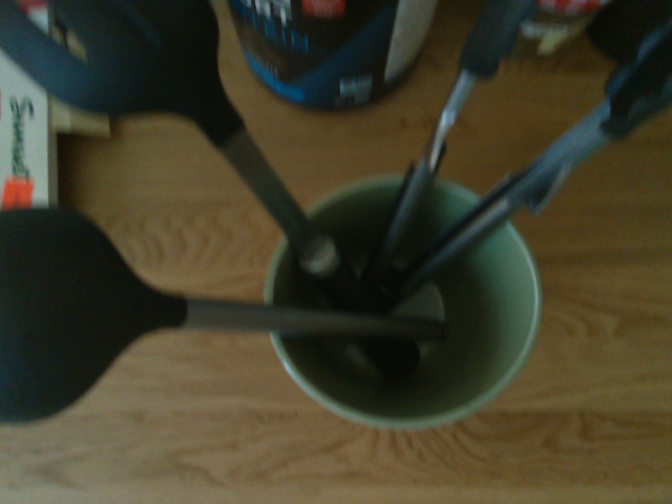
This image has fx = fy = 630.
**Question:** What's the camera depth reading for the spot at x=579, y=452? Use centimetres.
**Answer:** Approximately 42.2 centimeters

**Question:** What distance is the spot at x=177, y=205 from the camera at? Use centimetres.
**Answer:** Approximately 44.6 centimeters

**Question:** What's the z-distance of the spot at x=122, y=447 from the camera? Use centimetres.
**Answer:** Approximately 41.7 centimeters

